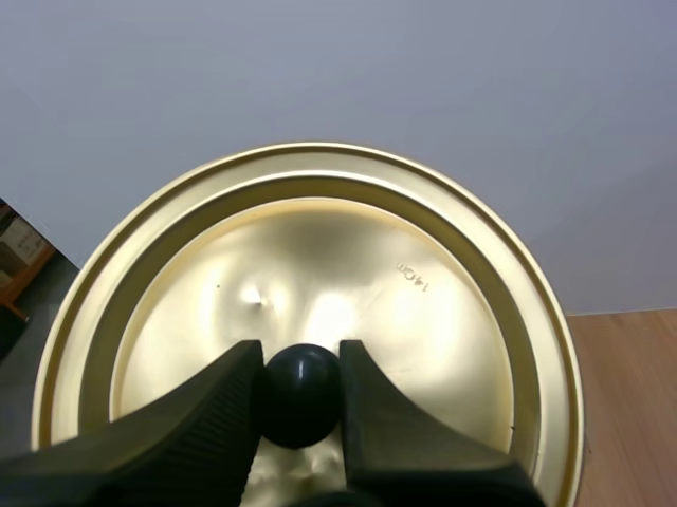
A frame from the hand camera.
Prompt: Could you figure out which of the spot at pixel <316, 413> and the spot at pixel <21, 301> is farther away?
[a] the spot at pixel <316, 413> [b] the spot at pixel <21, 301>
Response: [b]

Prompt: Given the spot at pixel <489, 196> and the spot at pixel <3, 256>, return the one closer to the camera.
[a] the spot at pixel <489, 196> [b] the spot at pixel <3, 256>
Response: [a]

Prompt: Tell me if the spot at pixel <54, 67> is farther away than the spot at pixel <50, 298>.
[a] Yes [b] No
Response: [b]

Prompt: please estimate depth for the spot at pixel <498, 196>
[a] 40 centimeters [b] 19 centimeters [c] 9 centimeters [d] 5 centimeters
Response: [a]

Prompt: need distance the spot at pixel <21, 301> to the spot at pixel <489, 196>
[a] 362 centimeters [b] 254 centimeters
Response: [b]

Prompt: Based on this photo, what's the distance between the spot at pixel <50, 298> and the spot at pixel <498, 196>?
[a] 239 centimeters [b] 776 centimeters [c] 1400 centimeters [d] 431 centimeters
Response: [a]

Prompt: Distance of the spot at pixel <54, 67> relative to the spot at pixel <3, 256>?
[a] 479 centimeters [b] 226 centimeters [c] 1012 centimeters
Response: [b]

